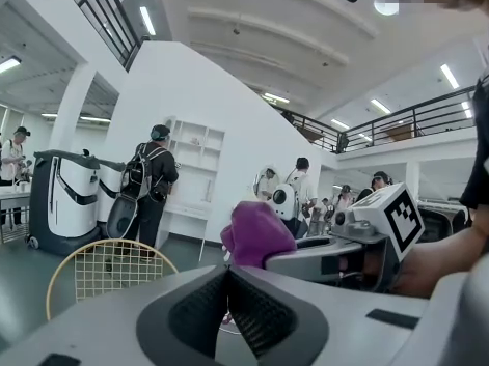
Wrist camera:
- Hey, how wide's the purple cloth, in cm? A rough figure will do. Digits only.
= 7
